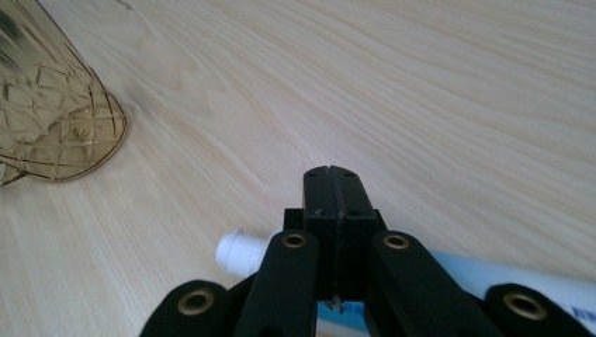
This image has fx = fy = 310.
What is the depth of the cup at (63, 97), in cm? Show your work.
Actual size ≈ 8.8 cm
Edge pixels: (63, 32), (63, 180)
Size in the image = 180 - 32 = 148 px
Depth = focal length * actual size / size in the image = 310 * 8.8 / 148 = 18.4 cm
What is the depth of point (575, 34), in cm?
20.2
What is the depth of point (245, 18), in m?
0.269
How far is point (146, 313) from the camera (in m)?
0.142
